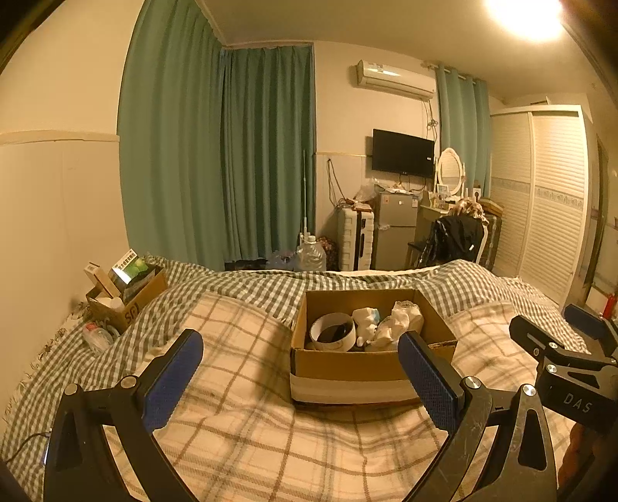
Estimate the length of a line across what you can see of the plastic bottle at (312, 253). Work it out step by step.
True size ≈ 22.7 cm
Opposite edges: (297, 253), (325, 253)
Apparent size = 325 - 297 = 28 px
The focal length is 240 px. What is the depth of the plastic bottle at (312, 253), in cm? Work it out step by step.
Distance from the camera = focal length * true size / apparent size = 240 * 22.7 / 28 = 194.6 cm
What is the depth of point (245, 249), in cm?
248.9
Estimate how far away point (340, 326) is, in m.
0.42
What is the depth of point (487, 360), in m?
0.26
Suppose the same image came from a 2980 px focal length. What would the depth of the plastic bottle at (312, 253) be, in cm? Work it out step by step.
Distance from the camera = focal length * true size / apparent size = 2980 * 22.7 / 28 = 2415.9 cm
